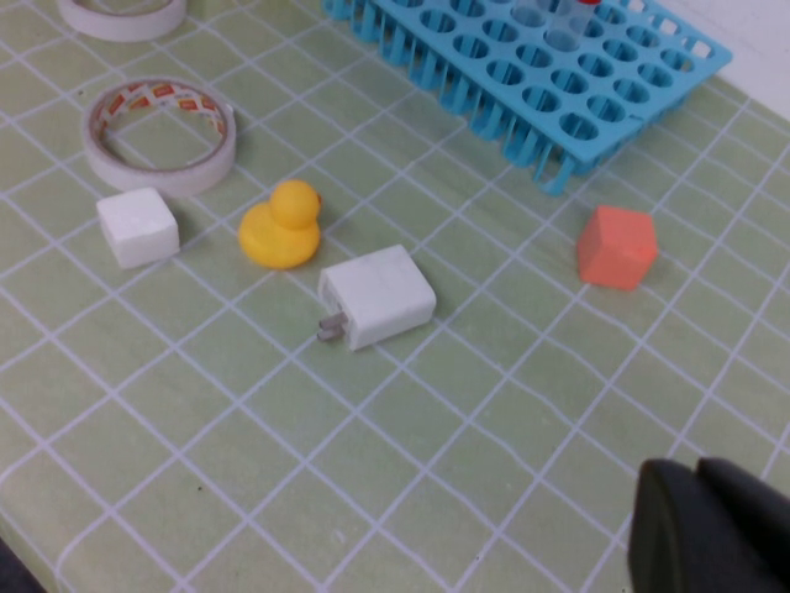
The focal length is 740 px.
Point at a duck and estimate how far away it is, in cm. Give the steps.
Position in the image: (278, 229)
Opposite edges: (249, 259), (321, 198)
Size in the image = √((321 - 249)² + (259 - 198)²) = 94 px
Physical size ≈ 5.5 cm
Depth = focal length · physical size / size in the image = 740 · 5.5 / 94 = 43.3 cm
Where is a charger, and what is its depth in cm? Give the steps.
Position in the image: (377, 295)
Opposite edges: (330, 312), (426, 280)
Size in the image = √((426 - 330)² + (312 - 280)²) = 101 px
Physical size ≈ 5.8 cm
Depth = focal length · physical size / size in the image = 740 · 5.8 / 101 = 42.5 cm
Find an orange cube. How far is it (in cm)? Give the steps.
Position in the image: (619, 246)
Opposite edges: (609, 287), (625, 209)
Size in the image = √((625 - 609)² + (287 - 209)²) = 80 px
Physical size ≈ 5.1 cm
Depth = focal length · physical size / size in the image = 740 · 5.1 / 80 = 47.2 cm
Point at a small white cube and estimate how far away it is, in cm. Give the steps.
Position in the image: (138, 222)
Opposite edges: (129, 191), (149, 262)
Size in the image = √((149 - 129)² + (262 - 191)²) = 74 px
Physical size ≈ 4.2 cm
Depth = focal length · physical size / size in the image = 740 · 4.2 / 74 = 42.0 cm
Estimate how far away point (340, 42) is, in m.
0.58
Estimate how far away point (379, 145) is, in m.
0.53
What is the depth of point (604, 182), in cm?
55.1
